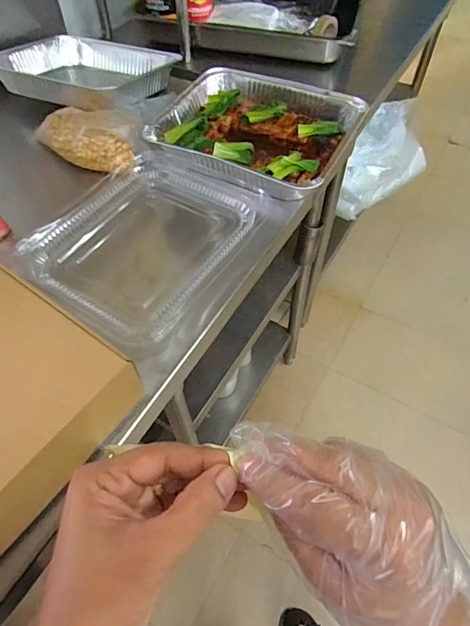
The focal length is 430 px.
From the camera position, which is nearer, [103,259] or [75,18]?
[103,259]

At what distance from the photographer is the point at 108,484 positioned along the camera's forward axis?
0.21 meters

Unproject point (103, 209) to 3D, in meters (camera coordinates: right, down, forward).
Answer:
(-0.207, -0.163, 0.673)

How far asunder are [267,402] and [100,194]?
2.967ft

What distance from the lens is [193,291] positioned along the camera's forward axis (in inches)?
22.26

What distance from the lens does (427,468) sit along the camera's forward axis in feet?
4.14

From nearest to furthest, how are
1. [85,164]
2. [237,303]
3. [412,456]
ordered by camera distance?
[237,303] → [85,164] → [412,456]

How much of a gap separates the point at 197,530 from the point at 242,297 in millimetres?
431

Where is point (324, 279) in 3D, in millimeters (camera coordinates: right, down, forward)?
(375, -143, 1785)

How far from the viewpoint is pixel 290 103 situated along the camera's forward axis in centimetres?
79.8

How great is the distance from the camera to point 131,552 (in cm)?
18.7

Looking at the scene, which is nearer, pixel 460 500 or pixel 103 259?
pixel 103 259

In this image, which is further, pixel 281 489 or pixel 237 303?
pixel 237 303

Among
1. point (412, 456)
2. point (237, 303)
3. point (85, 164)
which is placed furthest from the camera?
point (412, 456)

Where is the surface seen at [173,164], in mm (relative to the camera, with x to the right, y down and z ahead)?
(-105, -253, 724)

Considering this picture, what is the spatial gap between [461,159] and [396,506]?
249.4 cm

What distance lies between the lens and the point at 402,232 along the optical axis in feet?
6.36

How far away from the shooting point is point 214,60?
3.355 ft

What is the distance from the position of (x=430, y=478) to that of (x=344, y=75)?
1.13 m

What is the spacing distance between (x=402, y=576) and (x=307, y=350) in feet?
4.63

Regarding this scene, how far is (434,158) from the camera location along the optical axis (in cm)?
230.4

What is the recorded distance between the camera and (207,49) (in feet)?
3.32

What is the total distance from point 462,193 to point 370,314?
0.87 metres
